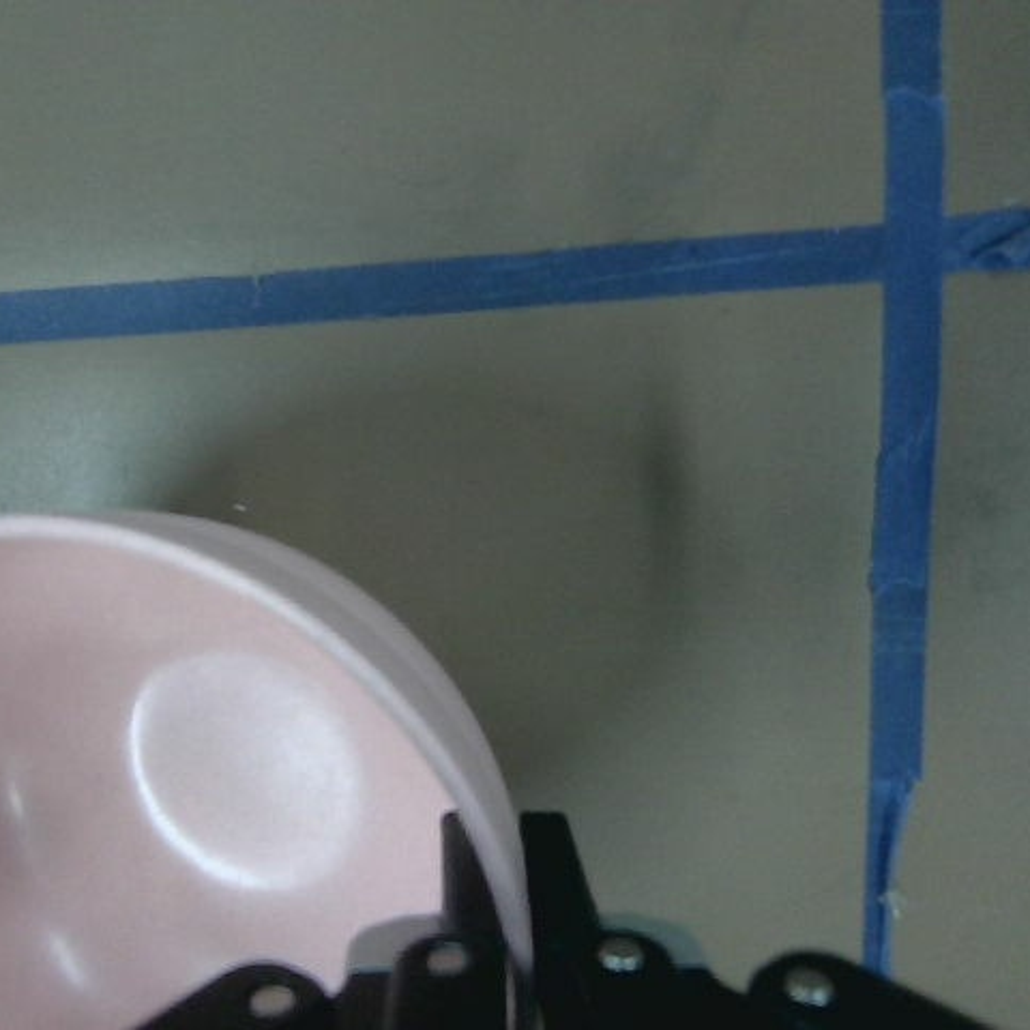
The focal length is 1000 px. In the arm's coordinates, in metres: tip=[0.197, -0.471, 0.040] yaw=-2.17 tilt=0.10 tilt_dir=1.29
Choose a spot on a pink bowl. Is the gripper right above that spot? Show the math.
Pink bowl: at (71, 767)
Where the gripper would land: (511, 776)
Error right in the image: about -0.084 m
Error up in the image: about 0.007 m
Image right, in the arm's axes = (cos(yaw), sin(yaw)) = (cos(-2.17), sin(-2.17)) = (-0.564, -0.826)
Image up, in the arm's axes = (-sin(yaw), cos(yaw)) = (0.826, -0.564)
Move = error right * image right + error up * image up = -0.084 * (-0.564, -0.826) + 0.007 * (0.826, -0.564) = (0.053, 0.065) m
New position = tip + move = (0.197, -0.471) + (0.053, 0.065) = (0.250, -0.406) m
Distance to move = sqrt(0.053^2 + 0.065^2) = 0.084 m
Lined up (within 0.02 m)? 0.084 >= 0.02, so no
